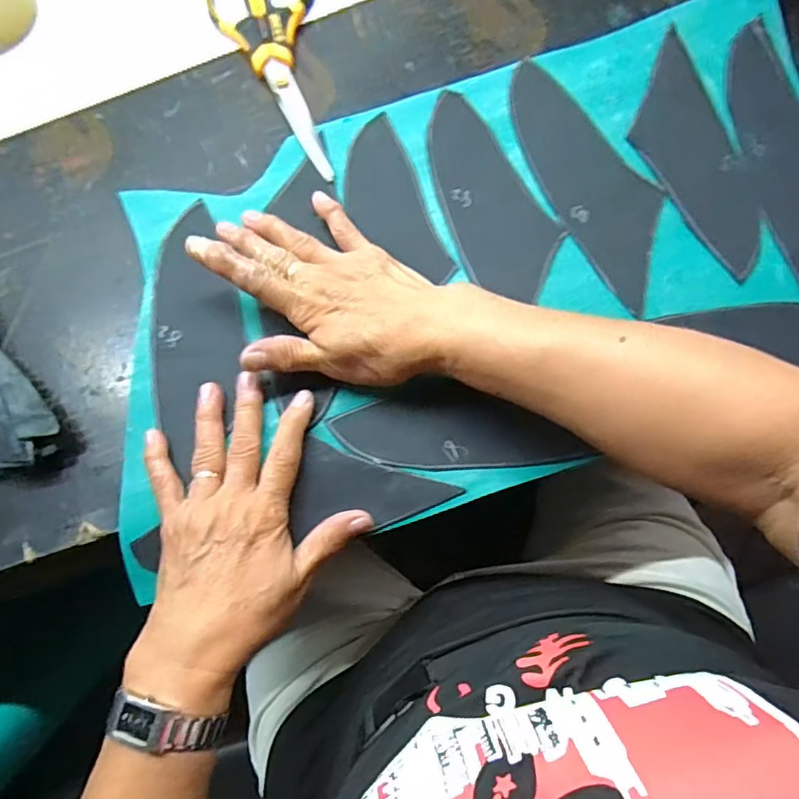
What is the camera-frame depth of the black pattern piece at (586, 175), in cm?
40.0
